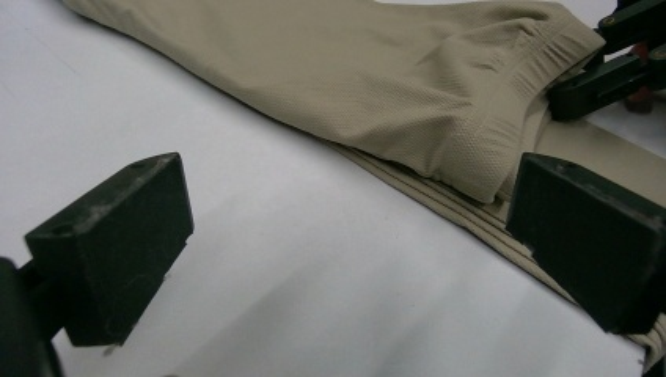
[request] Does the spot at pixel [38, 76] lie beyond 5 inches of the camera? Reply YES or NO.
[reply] YES.
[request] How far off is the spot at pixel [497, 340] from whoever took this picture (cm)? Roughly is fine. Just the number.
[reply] 12
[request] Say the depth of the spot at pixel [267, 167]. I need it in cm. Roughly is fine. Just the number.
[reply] 16
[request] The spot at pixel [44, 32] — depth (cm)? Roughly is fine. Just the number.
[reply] 21
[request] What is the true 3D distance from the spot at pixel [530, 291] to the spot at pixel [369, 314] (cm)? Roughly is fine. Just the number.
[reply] 7
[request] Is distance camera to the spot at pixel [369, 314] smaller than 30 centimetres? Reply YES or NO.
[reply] YES.
